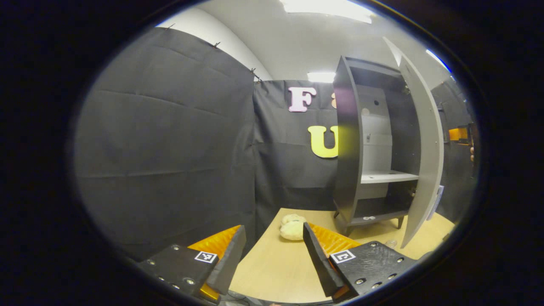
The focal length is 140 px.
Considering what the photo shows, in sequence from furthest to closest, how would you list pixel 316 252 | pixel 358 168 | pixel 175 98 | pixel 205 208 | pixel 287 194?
pixel 287 194 → pixel 205 208 → pixel 175 98 → pixel 358 168 → pixel 316 252

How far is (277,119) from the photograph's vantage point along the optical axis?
1274mm

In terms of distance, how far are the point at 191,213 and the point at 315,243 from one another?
979 millimetres

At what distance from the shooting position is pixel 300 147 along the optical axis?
121.1 cm

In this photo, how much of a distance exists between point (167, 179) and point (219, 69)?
1073 mm

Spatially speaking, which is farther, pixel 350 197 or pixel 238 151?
pixel 238 151

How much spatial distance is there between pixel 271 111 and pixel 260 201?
39.79 inches

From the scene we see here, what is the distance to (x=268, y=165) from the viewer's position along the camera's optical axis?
1.25 meters

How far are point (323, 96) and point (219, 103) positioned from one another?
1.04 metres

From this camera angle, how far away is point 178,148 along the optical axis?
70.9cm

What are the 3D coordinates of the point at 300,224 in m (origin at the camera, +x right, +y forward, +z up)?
(0.148, 0.624, -0.413)

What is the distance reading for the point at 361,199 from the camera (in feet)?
2.29

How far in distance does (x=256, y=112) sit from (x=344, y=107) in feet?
2.94

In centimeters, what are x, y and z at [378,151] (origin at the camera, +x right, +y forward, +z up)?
(66.8, 66.5, 3.0)

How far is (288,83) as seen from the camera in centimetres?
132.6

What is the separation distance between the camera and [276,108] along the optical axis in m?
1.29

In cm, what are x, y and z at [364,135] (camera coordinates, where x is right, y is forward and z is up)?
(56.2, 68.5, 13.5)

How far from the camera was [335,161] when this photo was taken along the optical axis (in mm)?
1157

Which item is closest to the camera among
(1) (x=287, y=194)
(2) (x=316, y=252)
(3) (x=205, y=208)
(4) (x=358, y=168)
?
(2) (x=316, y=252)

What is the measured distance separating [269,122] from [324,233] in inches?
48.20

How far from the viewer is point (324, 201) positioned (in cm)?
114.5

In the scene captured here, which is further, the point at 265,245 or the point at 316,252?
the point at 265,245
